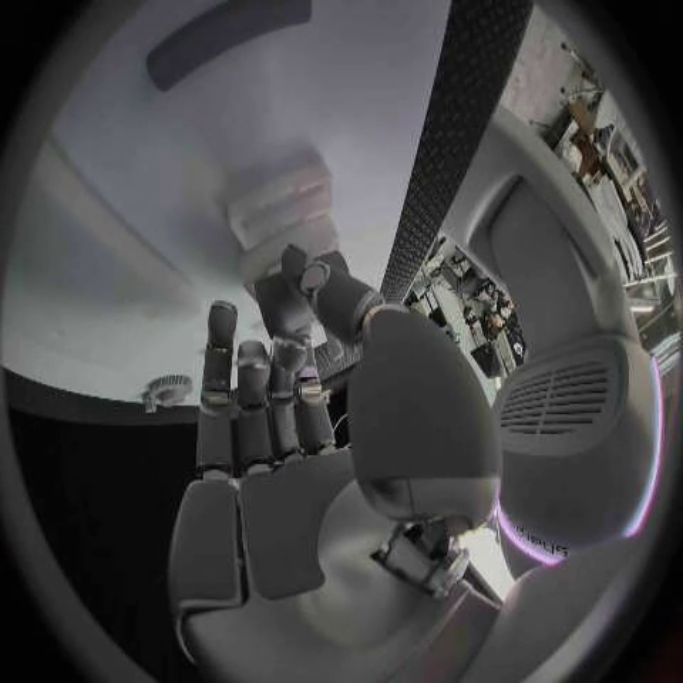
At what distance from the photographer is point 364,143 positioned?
3.34 inches

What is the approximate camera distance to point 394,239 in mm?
185

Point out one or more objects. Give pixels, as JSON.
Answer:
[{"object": "board", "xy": [128, 285]}]

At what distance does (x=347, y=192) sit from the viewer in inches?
4.37

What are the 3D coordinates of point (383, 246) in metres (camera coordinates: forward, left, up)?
(0.179, -0.047, 0.075)

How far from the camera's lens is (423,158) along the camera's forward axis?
108mm

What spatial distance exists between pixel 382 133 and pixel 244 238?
9.4 centimetres

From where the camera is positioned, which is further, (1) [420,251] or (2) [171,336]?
(1) [420,251]

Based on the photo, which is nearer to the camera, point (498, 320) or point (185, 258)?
point (185, 258)

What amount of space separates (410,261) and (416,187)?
0.384ft

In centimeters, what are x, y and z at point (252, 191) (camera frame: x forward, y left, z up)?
(8.3, 4.4, 6.3)

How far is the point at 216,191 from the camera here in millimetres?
73

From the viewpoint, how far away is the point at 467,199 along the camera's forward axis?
217 mm

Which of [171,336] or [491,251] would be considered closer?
[171,336]

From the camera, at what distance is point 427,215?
170mm

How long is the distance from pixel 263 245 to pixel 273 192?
33mm

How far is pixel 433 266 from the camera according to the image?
2.161 m

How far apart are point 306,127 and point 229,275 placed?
0.093m
